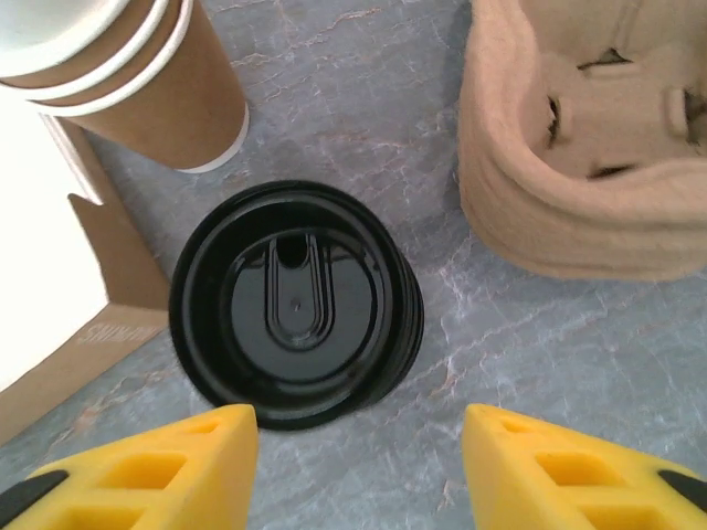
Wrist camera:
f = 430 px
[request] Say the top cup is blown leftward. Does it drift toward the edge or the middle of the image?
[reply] the edge
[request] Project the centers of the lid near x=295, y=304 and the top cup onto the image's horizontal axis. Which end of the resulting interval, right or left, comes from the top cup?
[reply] left
